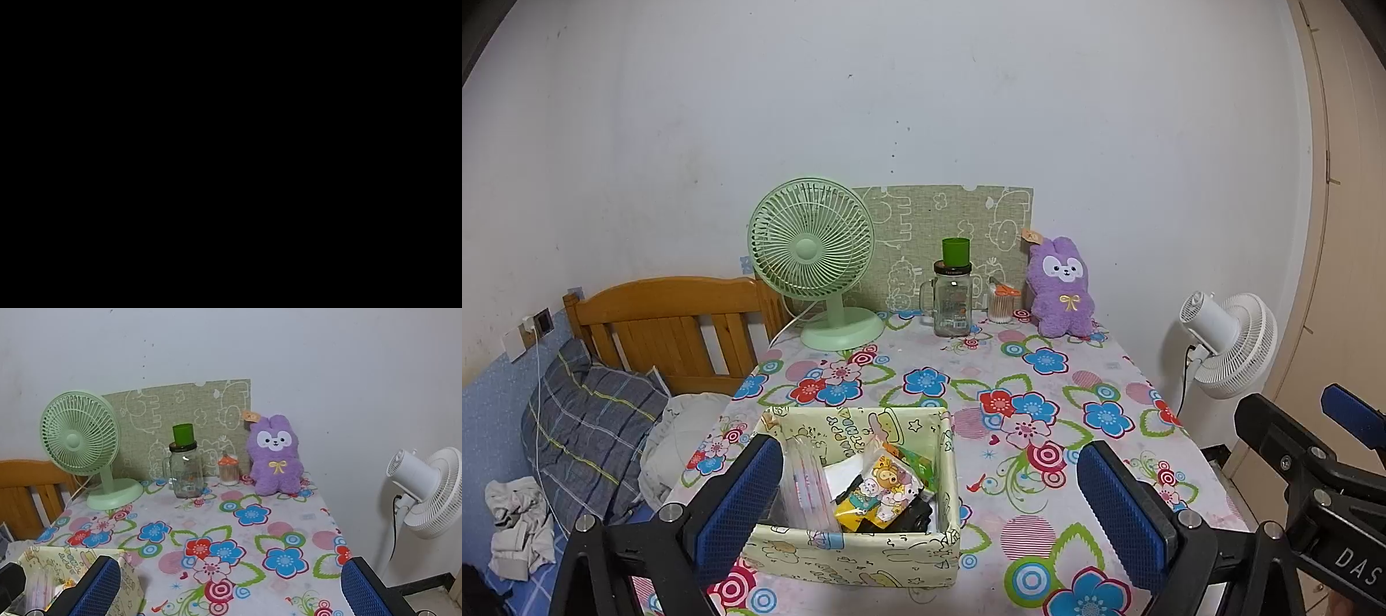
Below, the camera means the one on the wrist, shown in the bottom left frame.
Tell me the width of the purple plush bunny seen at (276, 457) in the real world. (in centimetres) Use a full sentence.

The purple plush bunny seen at (276, 457) has a width of 13.0 cm.

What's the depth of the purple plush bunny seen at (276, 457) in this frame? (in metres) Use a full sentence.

Relative to the camera, the purple plush bunny seen at (276, 457) sits at a depth of 0.683 m.

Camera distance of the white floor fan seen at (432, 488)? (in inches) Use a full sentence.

The white floor fan seen at (432, 488) lies at roughly 24.4 in from the camera.

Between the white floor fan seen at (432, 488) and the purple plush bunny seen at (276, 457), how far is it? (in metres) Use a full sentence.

The direct distance between the purple plush bunny seen at (276, 457) and the white floor fan seen at (432, 488) works out to 0.468 m.

